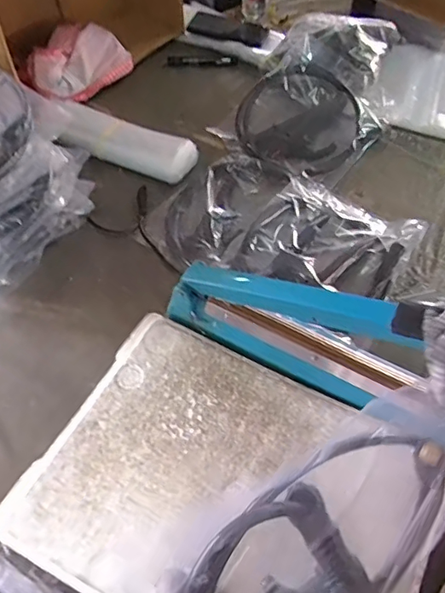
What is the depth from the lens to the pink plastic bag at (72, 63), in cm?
97.2
